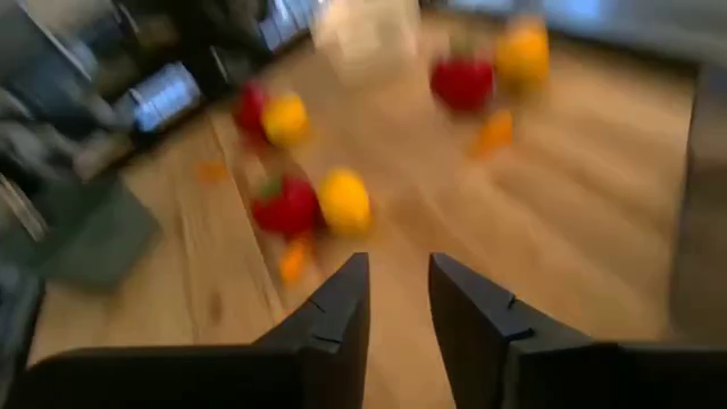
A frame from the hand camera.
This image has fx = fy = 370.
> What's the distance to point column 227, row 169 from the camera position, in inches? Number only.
20.3
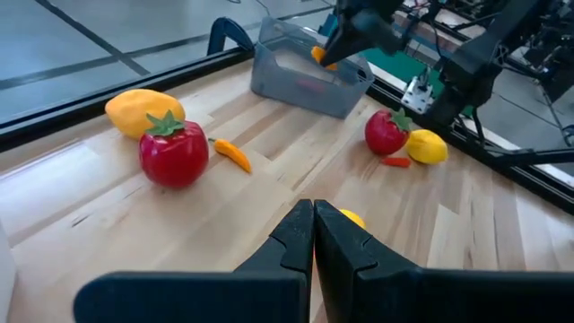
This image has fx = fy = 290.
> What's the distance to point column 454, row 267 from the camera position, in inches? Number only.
13.7
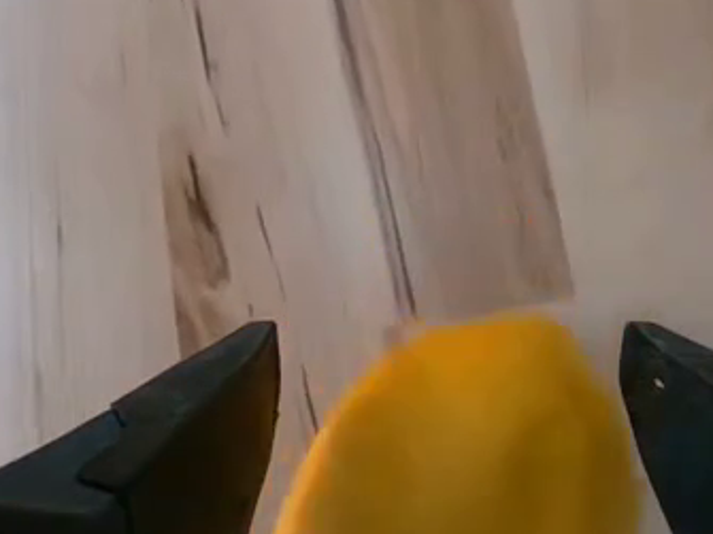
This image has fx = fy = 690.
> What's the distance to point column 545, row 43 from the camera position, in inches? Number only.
6.1
